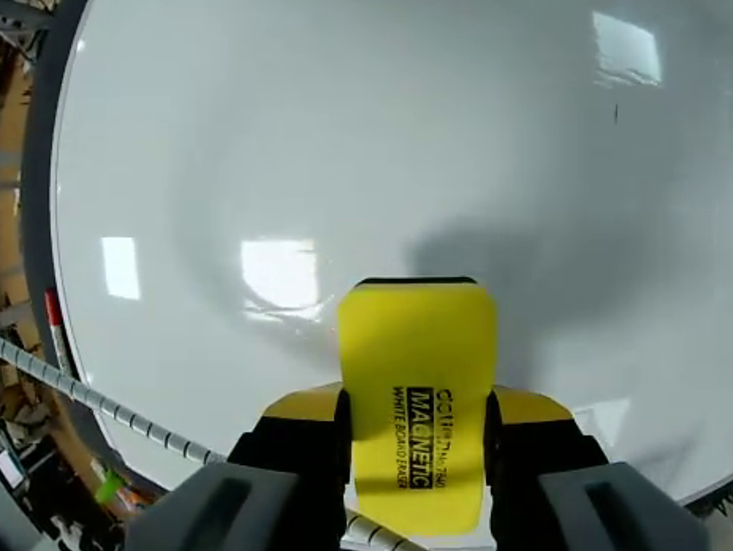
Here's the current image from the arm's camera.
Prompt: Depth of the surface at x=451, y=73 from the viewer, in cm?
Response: about 13.3 cm

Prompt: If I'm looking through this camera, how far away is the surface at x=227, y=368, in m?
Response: about 0.194 m

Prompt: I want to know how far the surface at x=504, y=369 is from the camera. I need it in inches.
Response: about 6.3 in

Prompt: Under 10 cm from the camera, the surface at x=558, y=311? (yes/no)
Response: no

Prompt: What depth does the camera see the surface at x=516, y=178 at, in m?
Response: about 0.138 m

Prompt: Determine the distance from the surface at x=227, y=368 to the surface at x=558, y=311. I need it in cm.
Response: about 19.5 cm

